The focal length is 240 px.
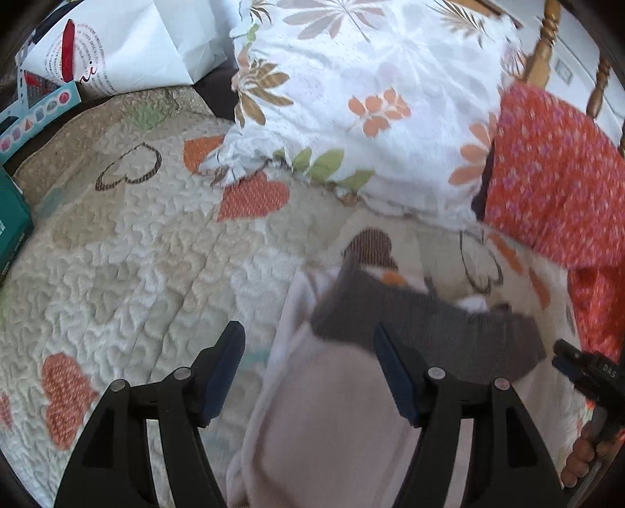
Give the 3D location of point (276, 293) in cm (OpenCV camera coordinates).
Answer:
(-3.1, 3.0, 22.3)

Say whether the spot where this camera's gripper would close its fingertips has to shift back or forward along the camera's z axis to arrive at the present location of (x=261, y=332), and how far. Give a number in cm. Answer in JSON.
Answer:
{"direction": "forward", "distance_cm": 6.8}

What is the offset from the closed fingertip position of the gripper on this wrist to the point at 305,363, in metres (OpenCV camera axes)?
(-0.002, 0.037, 0.026)

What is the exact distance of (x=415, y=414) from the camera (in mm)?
61

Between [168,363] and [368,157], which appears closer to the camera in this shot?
[168,363]

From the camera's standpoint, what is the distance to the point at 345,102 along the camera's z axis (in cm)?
25.5

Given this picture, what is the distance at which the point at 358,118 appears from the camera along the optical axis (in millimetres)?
258

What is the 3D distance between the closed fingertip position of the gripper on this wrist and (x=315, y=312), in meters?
0.05

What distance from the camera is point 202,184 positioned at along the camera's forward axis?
0.27 metres

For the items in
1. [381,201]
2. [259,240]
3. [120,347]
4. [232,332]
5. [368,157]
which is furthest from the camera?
[381,201]

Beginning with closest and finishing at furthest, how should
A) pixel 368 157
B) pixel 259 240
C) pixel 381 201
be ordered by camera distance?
pixel 259 240, pixel 368 157, pixel 381 201

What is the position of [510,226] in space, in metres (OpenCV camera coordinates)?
(0.457, -0.079, 0.398)

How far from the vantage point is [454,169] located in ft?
0.90

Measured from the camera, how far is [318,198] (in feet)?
0.98

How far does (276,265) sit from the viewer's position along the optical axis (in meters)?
0.24

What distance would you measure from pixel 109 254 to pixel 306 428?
0.25 meters

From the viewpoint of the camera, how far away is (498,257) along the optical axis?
1.055 feet

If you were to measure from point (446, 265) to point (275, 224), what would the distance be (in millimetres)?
228

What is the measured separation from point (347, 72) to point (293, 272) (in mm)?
268

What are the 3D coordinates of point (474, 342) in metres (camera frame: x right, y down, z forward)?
(0.177, 0.088, 0.202)

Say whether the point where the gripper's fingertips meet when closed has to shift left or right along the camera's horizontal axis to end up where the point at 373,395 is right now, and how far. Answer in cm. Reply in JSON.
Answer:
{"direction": "right", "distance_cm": 4.6}

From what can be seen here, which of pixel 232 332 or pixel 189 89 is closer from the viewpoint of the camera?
pixel 232 332

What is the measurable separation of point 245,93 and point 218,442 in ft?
1.32

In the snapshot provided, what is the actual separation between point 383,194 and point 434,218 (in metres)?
0.10

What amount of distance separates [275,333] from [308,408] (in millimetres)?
79

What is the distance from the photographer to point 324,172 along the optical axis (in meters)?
0.30

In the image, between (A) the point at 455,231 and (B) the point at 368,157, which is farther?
(A) the point at 455,231
